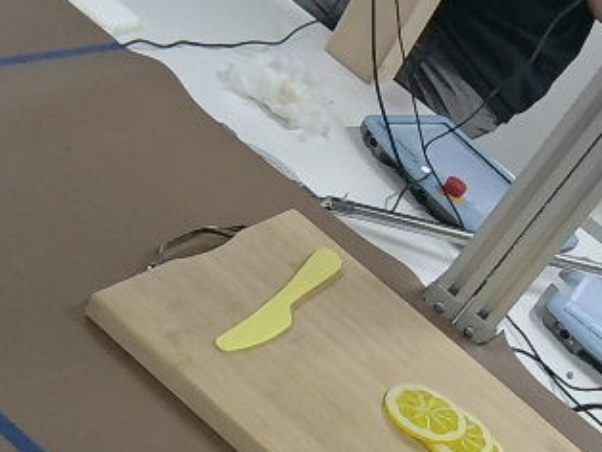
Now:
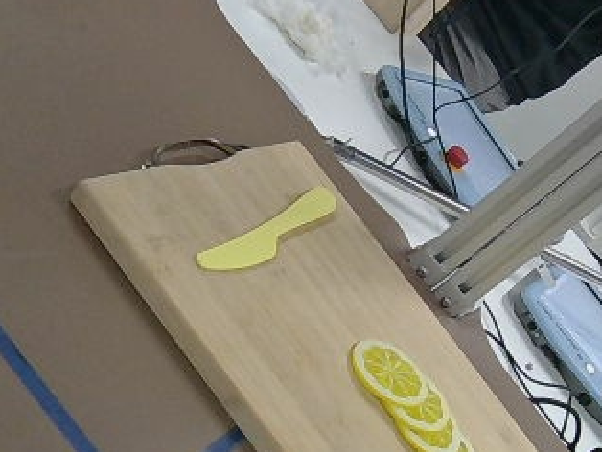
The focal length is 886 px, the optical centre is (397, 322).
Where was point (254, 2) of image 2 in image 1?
[229, 86]
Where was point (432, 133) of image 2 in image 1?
[426, 169]
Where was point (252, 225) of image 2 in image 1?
[263, 299]
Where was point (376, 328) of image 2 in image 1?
[404, 372]
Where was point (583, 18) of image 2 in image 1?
[550, 25]
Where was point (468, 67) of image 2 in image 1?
[450, 98]
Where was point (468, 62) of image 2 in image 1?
[449, 93]
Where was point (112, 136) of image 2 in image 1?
[114, 245]
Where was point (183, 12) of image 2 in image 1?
[160, 112]
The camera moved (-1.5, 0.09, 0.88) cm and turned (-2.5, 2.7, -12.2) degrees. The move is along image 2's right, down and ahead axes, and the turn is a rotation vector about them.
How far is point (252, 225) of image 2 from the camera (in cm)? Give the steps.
In image 1: (263, 299)
Lens distortion: small
Corrected for the turn = (263, 299) rotated by (2.5, -2.7, 12.2) degrees = (232, 228)
Shift in x = 232 - 252 = -20 px
Pixels from centre = 232 - 397 = -165 px
Depth = (focal length * move right - pixels from centre * move ahead) / shift = (886 * (-1.5) - (-165) * 0.88) / (-20) = (-1329 - (-145.2)) / (-20) = -1183.8 / (-20) = 59.2 cm
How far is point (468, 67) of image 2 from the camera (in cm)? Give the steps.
In image 1: (450, 98)
Lens distortion: small
Corrected for the turn = (450, 98) rotated by (2.5, -2.7, 12.2) degrees = (460, 69)
Shift in x = 460 - 468 = -8 px, too small to triangulate
Depth: about 153.9 cm
